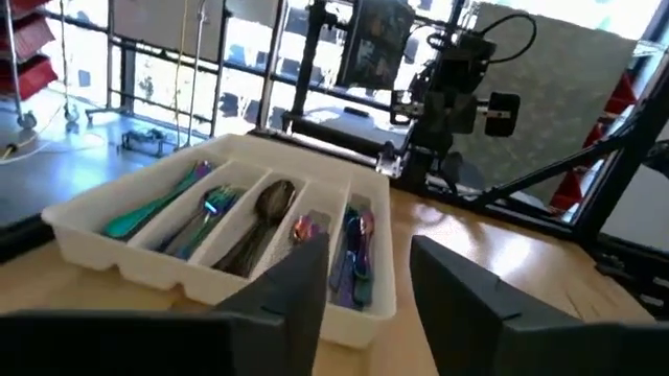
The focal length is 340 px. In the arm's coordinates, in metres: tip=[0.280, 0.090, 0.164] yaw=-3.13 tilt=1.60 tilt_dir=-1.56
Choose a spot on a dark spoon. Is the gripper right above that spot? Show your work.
Dark spoon: pixel (237, 262)
Spot straight below the gripper: below the picture
Offset right in the picture ≈ -0.079 m
Offset up in the picture ≈ 0.190 m
Picture right, in the arm's axes = (cos(yaw), sin(yaw)) = (cos(-3.13), sin(-3.13)) = (-1.000, -0.012)
Picture up, in the arm's axes = (-sin(yaw), cos(yaw)) = (0.012, -1.000)
Move = offset right * picture right + offset up * picture up = -0.079 * (-1.000, -0.012) + 0.190 * (0.012, -1.000) = (0.081, -0.189) m
Goal = tip + move = (0.280, 0.090) + (0.081, -0.189) = (0.361, -0.099) m
Distance to move = sqrt(0.081^2 + (-0.189)^2) = 0.206 m
Lined up (within 0.02 m)? 0.206 >= 0.02, so no
